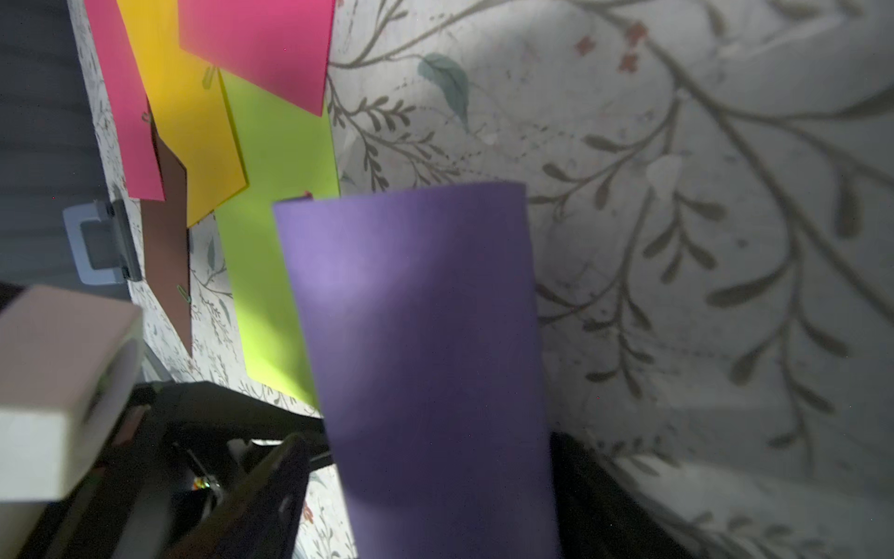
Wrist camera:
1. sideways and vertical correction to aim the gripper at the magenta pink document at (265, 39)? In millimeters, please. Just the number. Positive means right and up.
(-81, 114)
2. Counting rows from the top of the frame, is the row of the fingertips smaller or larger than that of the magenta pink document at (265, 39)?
larger
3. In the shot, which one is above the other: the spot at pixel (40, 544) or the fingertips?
the fingertips
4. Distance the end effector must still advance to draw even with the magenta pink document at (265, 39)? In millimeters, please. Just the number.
115
